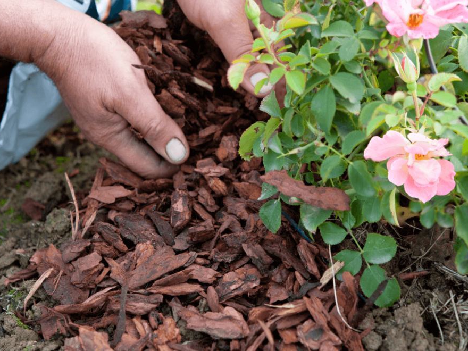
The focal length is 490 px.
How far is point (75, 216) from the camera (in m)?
0.56
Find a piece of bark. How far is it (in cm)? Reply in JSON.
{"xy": [308, 191], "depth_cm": 42.2}
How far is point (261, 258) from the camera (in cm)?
47.3
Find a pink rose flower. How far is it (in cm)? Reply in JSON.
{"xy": [410, 1], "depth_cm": 35.9}
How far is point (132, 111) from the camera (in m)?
0.57
